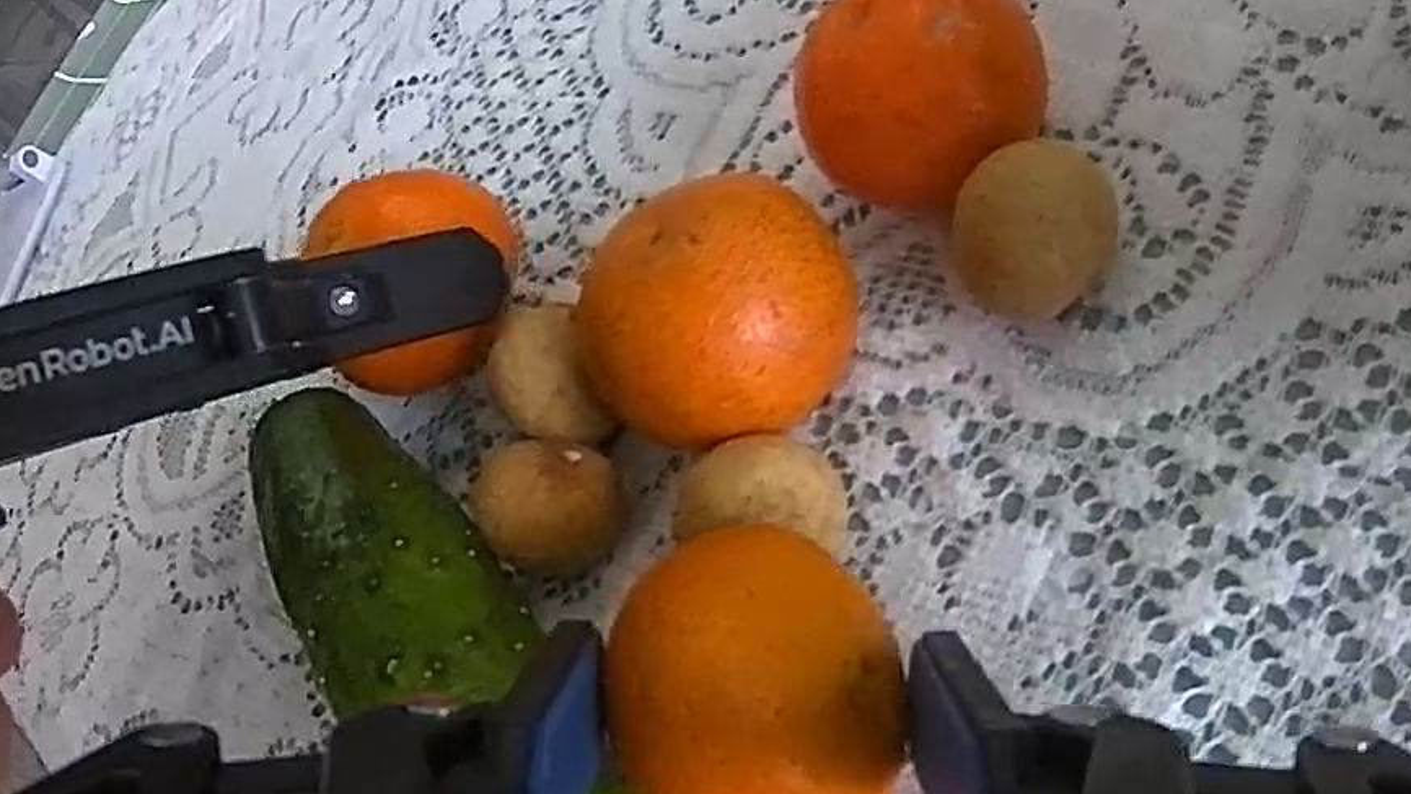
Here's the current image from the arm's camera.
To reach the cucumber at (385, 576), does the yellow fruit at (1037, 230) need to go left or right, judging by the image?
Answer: left
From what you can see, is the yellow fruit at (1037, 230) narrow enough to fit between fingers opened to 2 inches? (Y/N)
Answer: Y
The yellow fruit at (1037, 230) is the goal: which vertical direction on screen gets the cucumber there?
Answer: up
